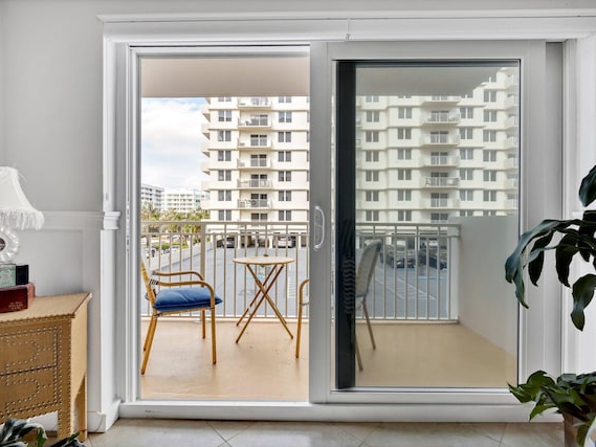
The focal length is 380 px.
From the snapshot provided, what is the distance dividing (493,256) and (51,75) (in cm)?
251

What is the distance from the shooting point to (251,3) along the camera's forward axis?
73.9 inches

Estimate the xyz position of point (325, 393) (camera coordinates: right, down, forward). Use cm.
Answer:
(15, 92, 205)

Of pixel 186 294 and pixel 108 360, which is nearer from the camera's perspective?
pixel 108 360

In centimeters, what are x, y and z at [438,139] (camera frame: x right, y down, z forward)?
(75, -45, 205)

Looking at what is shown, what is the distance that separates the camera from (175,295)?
2764 mm

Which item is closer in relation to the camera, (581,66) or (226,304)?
(581,66)

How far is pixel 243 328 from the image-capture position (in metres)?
3.53

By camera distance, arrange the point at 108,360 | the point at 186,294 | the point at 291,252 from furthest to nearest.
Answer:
1. the point at 291,252
2. the point at 186,294
3. the point at 108,360

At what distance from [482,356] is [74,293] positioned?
7.16ft

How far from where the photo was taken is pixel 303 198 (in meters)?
4.88

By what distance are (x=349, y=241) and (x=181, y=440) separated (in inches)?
51.5

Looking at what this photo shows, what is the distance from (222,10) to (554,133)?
1848mm

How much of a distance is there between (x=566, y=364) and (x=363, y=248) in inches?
48.7

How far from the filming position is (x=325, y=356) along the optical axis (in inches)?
80.3

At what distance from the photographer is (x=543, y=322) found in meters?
2.07

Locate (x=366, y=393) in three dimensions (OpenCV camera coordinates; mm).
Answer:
(368, 920, 2057)

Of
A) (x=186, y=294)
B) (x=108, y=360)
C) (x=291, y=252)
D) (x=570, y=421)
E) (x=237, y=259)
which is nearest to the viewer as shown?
(x=570, y=421)

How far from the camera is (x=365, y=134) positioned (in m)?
2.04

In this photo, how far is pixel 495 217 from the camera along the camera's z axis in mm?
2077

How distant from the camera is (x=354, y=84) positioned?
2.03 metres

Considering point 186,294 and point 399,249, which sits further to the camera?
point 186,294

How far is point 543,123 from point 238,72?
2.11 m
